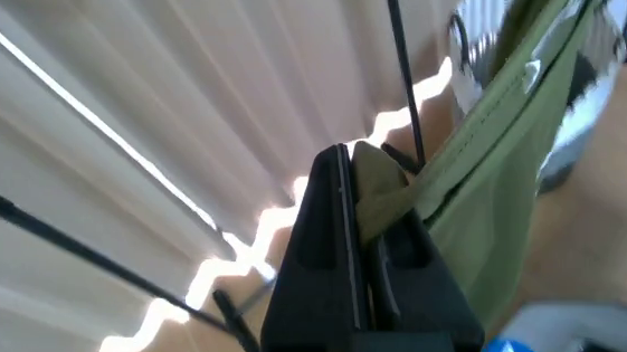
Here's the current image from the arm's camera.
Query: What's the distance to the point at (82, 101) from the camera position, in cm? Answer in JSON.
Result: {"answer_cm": 72.9}
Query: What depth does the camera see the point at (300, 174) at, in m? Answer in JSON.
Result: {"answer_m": 1.268}
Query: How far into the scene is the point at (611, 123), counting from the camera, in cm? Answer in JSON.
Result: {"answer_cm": 110.1}
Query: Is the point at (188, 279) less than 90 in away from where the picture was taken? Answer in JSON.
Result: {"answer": true}
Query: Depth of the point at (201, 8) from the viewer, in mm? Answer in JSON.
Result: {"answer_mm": 783}
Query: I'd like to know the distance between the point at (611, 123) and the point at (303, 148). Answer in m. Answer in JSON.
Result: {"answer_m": 0.958}
